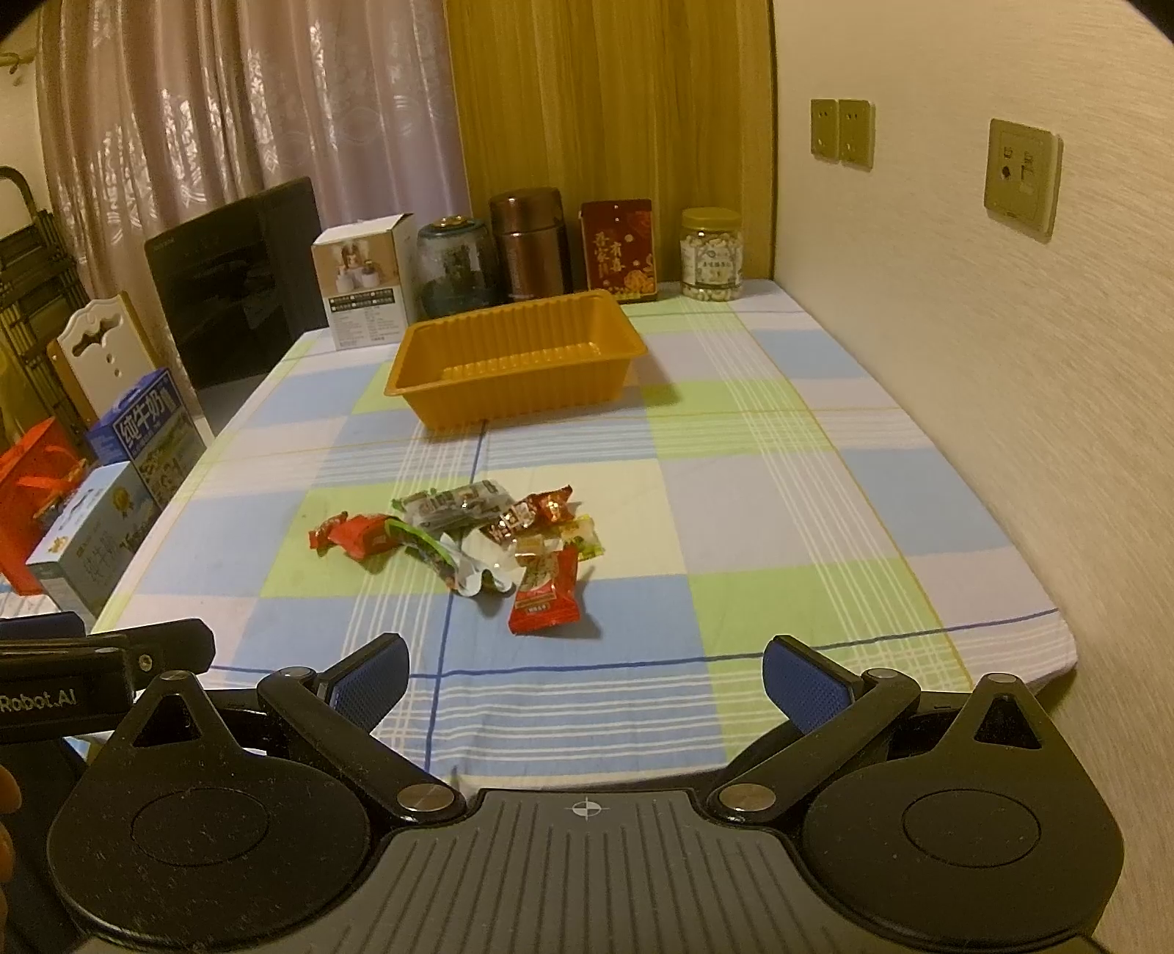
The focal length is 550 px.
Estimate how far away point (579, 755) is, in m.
0.296
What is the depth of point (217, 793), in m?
0.049
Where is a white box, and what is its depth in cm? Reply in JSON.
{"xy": [365, 263], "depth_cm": 71.3}
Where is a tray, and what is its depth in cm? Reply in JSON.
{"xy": [577, 362], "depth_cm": 54.0}
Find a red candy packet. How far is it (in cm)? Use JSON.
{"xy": [544, 601], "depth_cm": 35.7}
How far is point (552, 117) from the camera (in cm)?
70.3
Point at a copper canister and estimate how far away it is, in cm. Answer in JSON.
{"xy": [527, 216], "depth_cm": 72.3}
